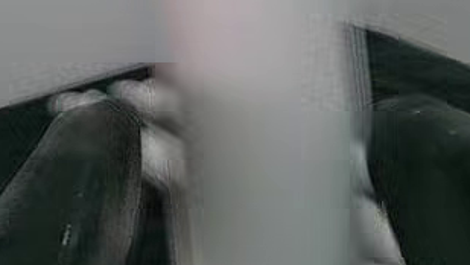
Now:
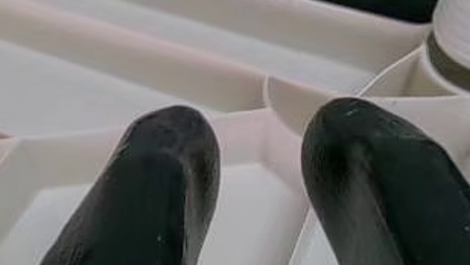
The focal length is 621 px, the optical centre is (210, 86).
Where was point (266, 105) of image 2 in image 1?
out of view
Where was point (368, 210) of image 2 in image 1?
on the gripper
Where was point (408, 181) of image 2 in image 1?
on the gripper
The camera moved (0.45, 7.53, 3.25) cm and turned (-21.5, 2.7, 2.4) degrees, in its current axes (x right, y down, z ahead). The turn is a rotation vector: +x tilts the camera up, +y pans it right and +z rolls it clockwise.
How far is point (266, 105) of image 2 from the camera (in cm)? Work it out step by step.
Match in image 1: out of view, so can't triangulate
Depth ≈ 23.9 cm
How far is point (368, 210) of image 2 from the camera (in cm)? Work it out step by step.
Match in image 1: it moves with the camera, so can't triangulate
Depth ≈ 7.4 cm
